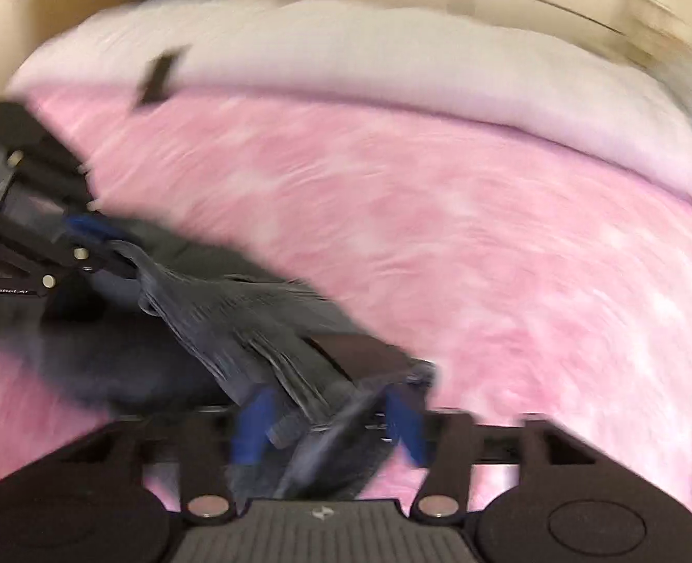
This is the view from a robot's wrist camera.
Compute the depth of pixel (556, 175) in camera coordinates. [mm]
608
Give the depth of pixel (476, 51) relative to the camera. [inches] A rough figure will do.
26
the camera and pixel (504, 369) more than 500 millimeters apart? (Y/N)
N
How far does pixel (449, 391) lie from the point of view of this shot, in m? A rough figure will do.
0.33
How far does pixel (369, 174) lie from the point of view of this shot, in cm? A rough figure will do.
55
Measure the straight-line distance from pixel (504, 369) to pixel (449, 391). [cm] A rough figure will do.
6
